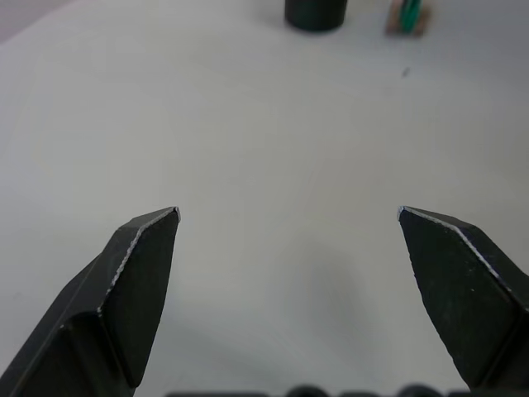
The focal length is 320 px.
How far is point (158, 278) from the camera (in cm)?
8.1
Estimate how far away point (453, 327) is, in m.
0.074
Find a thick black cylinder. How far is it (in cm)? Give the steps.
Location: (315, 16)
Opposite edges: (285, 15), (344, 15)
Apparent size = 344 - 285 = 59 px
True size ≈ 4.5 cm
Distance = focal length × true size / apparent size = 320 × 4.5 / 59 = 24.4 cm
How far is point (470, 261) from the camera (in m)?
0.067
